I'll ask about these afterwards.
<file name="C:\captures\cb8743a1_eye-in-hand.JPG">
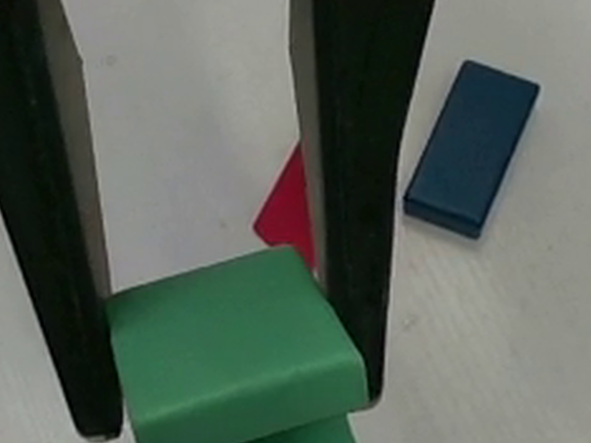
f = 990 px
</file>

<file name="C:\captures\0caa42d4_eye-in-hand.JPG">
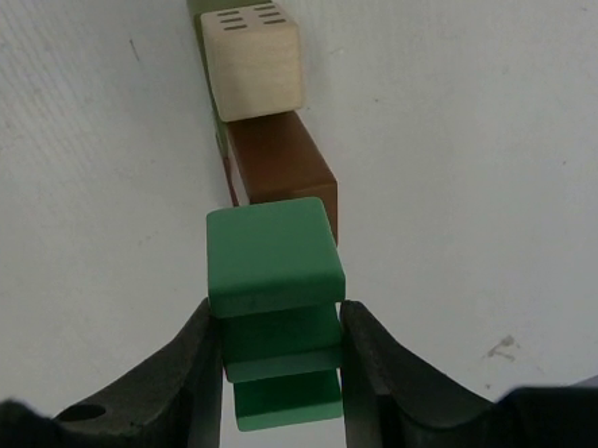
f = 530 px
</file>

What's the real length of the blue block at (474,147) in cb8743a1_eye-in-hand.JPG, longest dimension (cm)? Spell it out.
six centimetres
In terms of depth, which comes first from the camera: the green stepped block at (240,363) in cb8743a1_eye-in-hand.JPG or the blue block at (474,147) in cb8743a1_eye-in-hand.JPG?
the green stepped block
